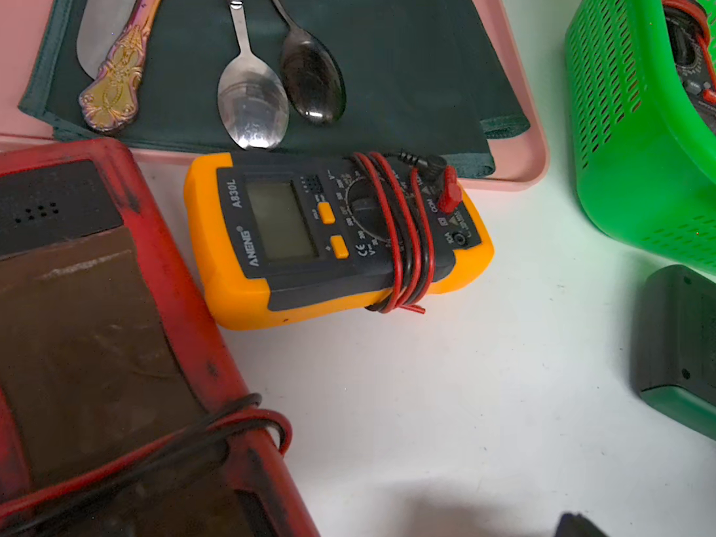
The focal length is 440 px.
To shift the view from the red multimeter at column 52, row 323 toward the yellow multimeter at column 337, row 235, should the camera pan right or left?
right

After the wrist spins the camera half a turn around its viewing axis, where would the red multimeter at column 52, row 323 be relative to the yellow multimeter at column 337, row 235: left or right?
right

